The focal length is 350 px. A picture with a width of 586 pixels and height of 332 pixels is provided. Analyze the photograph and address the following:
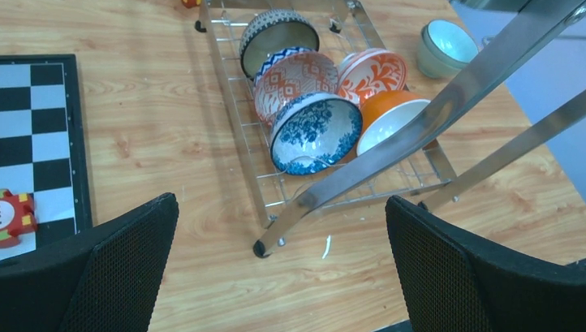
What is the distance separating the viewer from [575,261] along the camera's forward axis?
23.18 inches

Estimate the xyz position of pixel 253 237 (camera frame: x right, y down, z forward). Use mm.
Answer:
(-49, 87, 431)

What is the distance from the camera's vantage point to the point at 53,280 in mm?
69

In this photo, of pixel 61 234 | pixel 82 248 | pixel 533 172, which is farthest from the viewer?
pixel 533 172

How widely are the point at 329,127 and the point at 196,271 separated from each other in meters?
0.241

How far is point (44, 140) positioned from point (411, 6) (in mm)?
787

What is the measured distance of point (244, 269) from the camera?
0.411 metres

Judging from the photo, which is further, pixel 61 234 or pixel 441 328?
pixel 61 234

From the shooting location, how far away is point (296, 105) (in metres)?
0.381

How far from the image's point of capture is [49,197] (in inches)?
14.08

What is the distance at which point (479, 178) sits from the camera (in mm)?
447

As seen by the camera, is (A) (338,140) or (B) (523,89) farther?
(B) (523,89)

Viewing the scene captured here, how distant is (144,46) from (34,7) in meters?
0.162

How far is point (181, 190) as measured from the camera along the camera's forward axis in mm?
431

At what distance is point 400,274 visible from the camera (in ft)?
0.443

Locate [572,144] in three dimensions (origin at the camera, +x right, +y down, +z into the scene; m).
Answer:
(0.564, -0.045, 0.718)

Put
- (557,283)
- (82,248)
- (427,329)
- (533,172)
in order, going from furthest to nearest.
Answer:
1. (533,172)
2. (427,329)
3. (82,248)
4. (557,283)

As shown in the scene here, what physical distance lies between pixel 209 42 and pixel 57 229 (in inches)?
13.56

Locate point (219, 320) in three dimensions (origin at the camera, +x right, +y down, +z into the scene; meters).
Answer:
(-0.079, 0.165, 0.376)

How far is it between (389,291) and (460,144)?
0.320m

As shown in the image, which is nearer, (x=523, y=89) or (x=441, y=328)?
(x=441, y=328)

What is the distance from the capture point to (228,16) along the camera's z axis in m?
0.597

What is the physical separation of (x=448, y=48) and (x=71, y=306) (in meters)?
0.719
